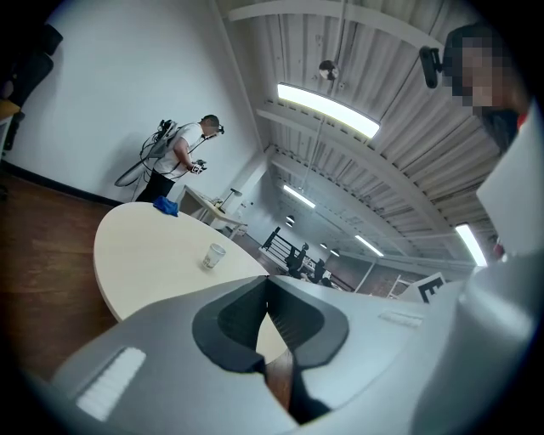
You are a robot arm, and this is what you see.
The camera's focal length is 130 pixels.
How much further away from here is the point at (315, 272) than the cup at (215, 254)? I need it in feet. Answer in JSON.
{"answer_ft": 7.7}
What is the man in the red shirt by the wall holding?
His shirt is white, not red.
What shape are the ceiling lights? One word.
Rectangular
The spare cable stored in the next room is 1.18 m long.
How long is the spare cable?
1.18 m
Tell me the distance from the viewpoint to the point at (359, 204). I need it in feet. Answer in JSON.
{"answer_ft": 8.6}
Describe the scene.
A gripper with dark jaws is in front of a pale table in a large indoor space with bright strip lights on a ribbed ceiling. A clear cup and a blue item sit on the table. A person wearing equipment on their back stands near a plain wall, and another person is partly visible at the upper right.
